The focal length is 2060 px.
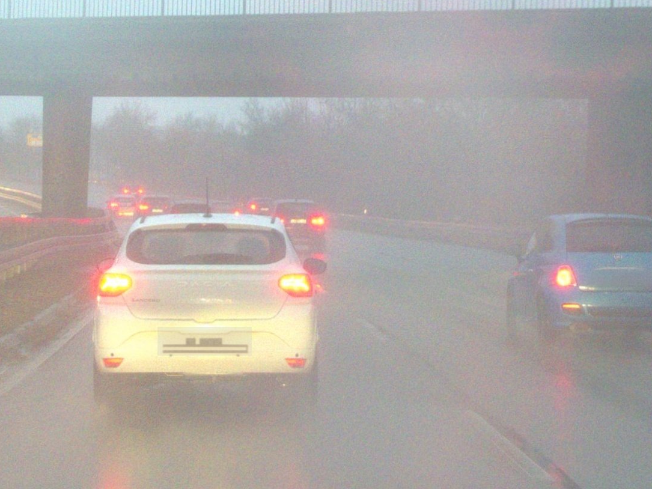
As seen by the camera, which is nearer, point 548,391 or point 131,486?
point 131,486

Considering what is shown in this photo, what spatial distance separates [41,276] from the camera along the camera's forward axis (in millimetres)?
14376

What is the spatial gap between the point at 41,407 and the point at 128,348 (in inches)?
29.2

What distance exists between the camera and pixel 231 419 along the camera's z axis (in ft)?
47.6

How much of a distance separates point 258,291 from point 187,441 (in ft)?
3.83

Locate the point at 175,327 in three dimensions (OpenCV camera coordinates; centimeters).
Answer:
(-106, 58, 1450)

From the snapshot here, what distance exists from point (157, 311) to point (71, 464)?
1.23 metres

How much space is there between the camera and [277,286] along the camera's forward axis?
47.9 feet

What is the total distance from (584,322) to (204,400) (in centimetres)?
765

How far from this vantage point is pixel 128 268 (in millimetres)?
14563

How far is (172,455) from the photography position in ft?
47.4

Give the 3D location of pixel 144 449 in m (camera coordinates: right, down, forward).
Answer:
(-1.27, 1.42, 14.39)

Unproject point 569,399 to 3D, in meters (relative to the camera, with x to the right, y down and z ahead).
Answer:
(2.52, 1.59, 21.29)

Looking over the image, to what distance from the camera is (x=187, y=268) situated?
47.6 ft

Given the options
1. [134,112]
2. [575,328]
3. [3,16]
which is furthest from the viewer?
[575,328]

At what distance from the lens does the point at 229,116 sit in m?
14.4

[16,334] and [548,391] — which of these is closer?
[16,334]

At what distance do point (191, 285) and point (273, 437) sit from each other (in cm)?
121

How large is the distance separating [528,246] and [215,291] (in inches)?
296

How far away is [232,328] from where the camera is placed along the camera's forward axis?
14.6 meters

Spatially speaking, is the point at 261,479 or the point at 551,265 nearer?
the point at 261,479

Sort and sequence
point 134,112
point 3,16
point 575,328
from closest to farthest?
1. point 3,16
2. point 134,112
3. point 575,328

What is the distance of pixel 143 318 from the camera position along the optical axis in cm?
1452
